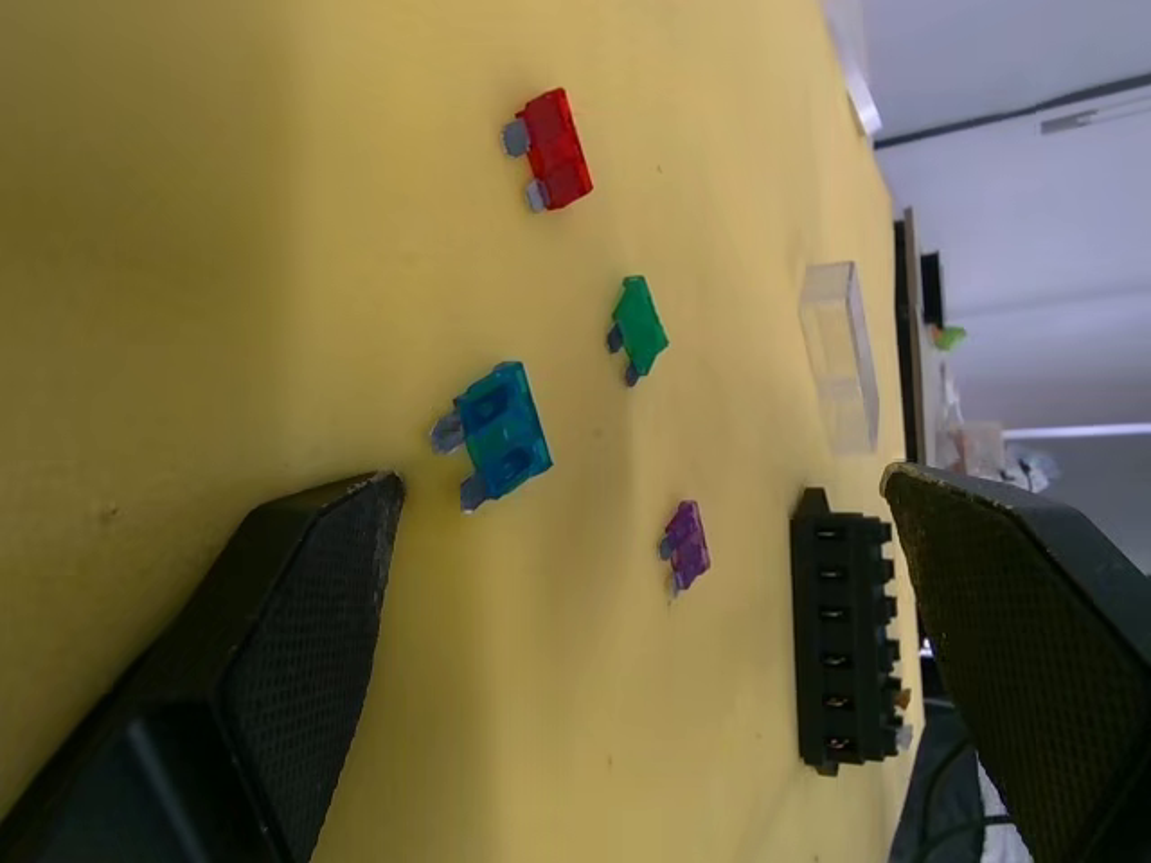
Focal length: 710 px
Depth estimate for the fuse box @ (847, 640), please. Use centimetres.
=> 25.6 cm.
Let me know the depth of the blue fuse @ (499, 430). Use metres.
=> 0.107 m.
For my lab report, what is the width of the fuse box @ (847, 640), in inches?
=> 1.4 in.
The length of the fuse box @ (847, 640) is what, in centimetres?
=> 9.2 cm.
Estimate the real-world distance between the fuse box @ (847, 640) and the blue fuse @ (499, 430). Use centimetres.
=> 20.4 cm.
